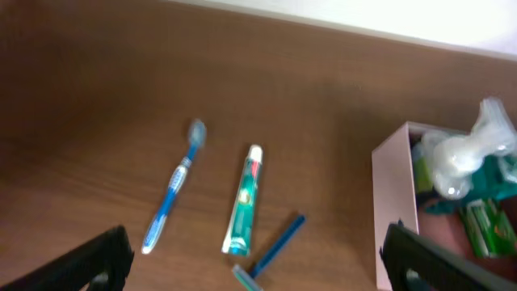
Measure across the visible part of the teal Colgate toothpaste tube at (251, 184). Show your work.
Physical size ≈ 14.4 cm
Opposite edges: (235, 253), (261, 147)
Apparent size = sqrt((261 - 235)^2 + (253 - 147)^2) = 109 px
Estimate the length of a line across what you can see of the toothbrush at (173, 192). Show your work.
Physical size ≈ 18.5 cm
Opposite edges: (148, 253), (202, 122)
Apparent size = sqrt((202 - 148)^2 + (253 - 122)^2) = 142 px
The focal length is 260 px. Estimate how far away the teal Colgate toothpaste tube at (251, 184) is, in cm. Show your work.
Depth = focal length * physical size / apparent size = 260 * 14.4 / 109 = 34.3 cm
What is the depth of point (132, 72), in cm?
44.2
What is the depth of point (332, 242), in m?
0.344
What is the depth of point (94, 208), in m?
0.338
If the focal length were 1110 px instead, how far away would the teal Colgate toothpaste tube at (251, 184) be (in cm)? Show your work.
Depth = focal length * physical size / apparent size = 1110 * 14.4 / 109 = 146.6 cm
